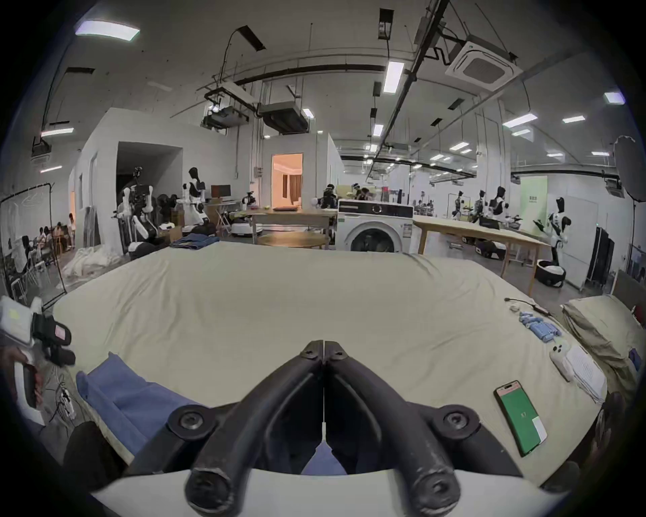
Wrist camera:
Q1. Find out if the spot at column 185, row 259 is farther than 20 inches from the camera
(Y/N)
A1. Y

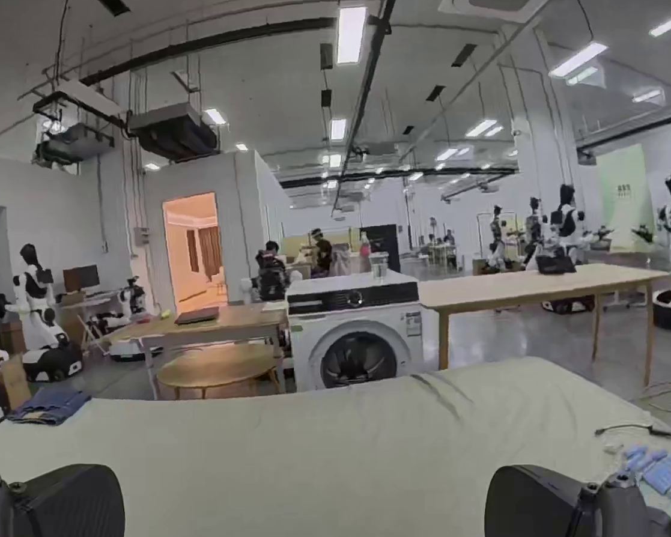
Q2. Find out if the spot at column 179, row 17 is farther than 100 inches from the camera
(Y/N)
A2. Y

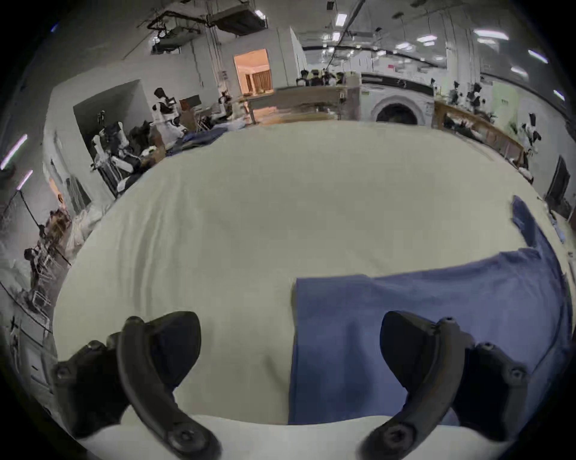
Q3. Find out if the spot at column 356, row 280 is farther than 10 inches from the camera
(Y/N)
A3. N

